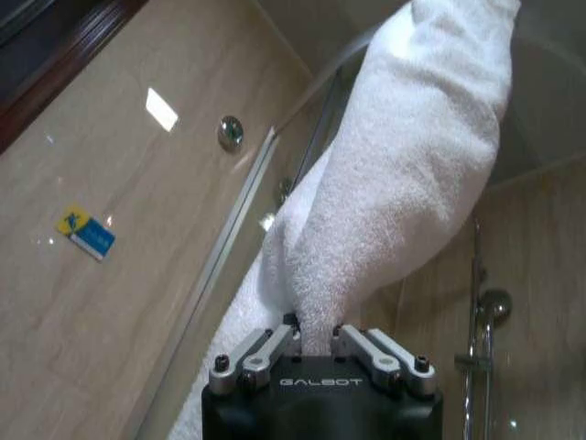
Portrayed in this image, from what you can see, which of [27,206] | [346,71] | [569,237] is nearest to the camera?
[27,206]

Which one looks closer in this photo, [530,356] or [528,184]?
[530,356]

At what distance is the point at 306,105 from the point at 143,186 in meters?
0.54

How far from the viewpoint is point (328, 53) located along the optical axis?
4.068ft

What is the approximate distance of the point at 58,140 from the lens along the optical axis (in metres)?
0.74

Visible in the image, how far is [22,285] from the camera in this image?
25.44 inches

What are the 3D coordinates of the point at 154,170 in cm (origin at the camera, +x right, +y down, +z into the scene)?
(-41.4, -11.7, 87.2)

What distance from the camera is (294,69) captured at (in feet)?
4.28

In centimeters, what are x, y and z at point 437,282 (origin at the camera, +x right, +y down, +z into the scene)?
(61.4, 19.0, 128.7)

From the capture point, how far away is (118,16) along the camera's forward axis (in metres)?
0.89

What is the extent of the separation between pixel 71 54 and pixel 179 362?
0.67 m

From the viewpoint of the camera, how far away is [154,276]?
2.637ft

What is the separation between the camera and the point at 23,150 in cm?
69.4

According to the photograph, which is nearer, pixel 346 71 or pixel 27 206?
pixel 27 206

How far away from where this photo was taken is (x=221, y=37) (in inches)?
43.76

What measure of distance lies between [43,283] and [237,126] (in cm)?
64.0

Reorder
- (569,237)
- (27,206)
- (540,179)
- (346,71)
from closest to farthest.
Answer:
(27,206) < (346,71) < (569,237) < (540,179)

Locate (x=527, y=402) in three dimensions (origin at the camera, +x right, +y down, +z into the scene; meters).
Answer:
(0.674, 0.389, 0.857)

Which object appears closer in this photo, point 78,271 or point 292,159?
point 78,271

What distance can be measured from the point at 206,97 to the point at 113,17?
1.007ft

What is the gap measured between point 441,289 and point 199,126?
1073mm

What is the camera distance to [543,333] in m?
0.92

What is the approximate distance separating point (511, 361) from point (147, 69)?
1.34 meters
